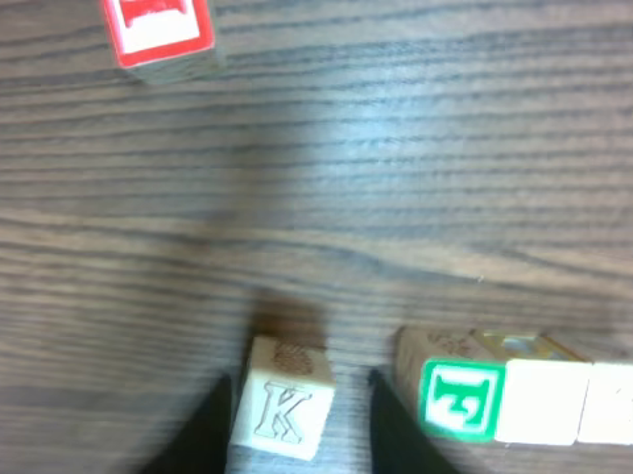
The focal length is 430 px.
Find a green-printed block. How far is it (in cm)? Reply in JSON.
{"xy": [462, 383], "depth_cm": 14.6}
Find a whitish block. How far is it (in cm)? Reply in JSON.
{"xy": [629, 390], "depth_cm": 14.9}
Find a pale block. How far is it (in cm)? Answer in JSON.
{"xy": [545, 393], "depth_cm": 14.8}
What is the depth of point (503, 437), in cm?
15.0
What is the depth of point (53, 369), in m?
0.173
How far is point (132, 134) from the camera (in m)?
0.160
